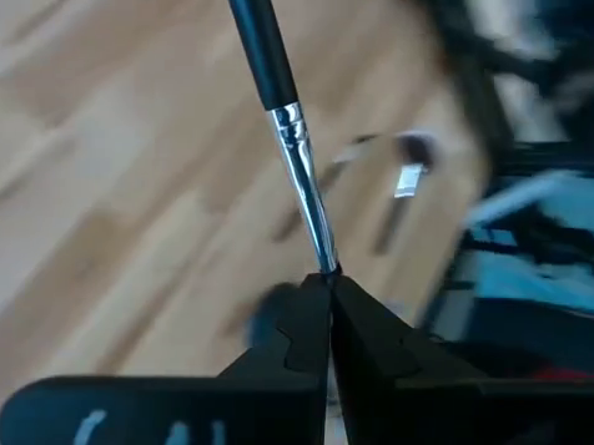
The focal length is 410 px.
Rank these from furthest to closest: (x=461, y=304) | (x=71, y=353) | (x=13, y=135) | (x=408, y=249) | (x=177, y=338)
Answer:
(x=461, y=304)
(x=408, y=249)
(x=177, y=338)
(x=71, y=353)
(x=13, y=135)

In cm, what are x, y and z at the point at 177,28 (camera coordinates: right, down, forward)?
(-8.2, -13.4, 27.9)

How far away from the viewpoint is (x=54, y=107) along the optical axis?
23.6 centimetres

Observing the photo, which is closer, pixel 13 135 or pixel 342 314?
pixel 342 314

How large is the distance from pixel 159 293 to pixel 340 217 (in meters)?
0.19

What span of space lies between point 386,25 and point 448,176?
0.706 feet

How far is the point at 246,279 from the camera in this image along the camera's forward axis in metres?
0.34

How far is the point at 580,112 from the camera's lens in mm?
501

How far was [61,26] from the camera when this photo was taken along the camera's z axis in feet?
0.77

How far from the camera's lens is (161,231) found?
288 millimetres

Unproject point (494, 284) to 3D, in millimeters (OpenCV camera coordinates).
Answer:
(1058, 334, 2149)

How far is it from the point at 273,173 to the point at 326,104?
3.50 inches

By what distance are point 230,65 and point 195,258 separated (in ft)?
0.49

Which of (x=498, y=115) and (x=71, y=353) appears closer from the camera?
(x=71, y=353)

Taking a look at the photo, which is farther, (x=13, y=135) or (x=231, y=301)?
(x=231, y=301)

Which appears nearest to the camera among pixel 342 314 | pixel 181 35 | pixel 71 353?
pixel 342 314

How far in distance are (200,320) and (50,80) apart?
193 millimetres

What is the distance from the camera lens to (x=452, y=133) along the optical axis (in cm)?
53.3

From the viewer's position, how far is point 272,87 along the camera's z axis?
0.09 metres

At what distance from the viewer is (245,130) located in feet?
1.06

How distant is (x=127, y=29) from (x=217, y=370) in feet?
0.86

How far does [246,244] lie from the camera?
33.8cm

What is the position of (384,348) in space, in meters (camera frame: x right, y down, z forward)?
(0.015, 0.021, 0.067)
